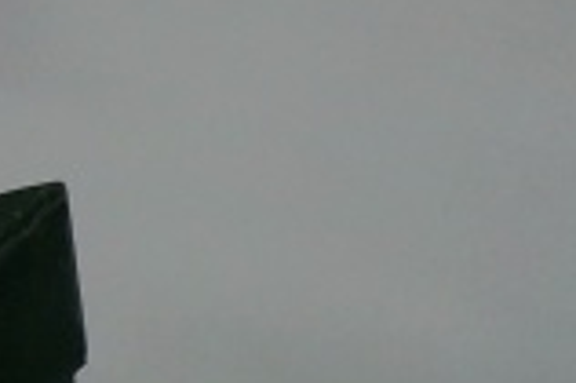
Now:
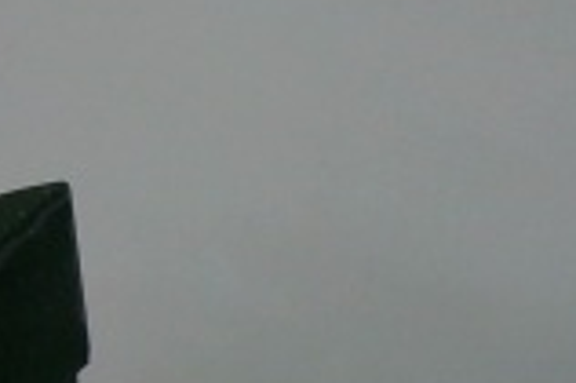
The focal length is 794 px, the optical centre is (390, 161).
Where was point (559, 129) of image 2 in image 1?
[519, 219]
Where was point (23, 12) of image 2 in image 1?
[30, 110]
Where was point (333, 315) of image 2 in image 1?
out of view
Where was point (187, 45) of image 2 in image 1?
[183, 142]
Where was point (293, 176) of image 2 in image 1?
[280, 266]
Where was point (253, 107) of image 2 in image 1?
[243, 201]
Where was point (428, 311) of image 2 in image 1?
out of view
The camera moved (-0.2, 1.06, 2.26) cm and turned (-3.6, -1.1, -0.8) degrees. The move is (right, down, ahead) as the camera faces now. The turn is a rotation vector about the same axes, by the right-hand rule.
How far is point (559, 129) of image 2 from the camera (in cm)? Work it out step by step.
In image 1: (519, 219)
Lens distortion: small
Corrected for the turn = (519, 219) rotated by (3.6, 1.1, 0.8) degrees = (534, 171)
Shift in y = 171 - 129 = 42 px
Pixels from centre = 171 - 161 = 10 px
Depth = (focal length · move down - pixels from centre · move ahead) / shift = (794 · 1.06 - 10 · 2.26) / 42 = (841.64 - 22.6) / 42 = 819.04 / 42 = 19.5 cm
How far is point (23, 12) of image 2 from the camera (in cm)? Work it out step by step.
In image 1: (30, 110)
Lens distortion: small
Corrected for the turn = (30, 110) rotated by (3.6, 1.1, 0.8) degrees = (47, 55)
Shift in y = 55 - 12 = 43 px
Pixels from centre = 55 - 161 = -106 px
Depth = (focal length · move down - pixels from centre · move ahead) / shift = (794 · 1.06 - (-106) · 2.26) / 43 = (841.64 - (-239.56)) / 43 = 1081.2 / 43 = 25.1 cm
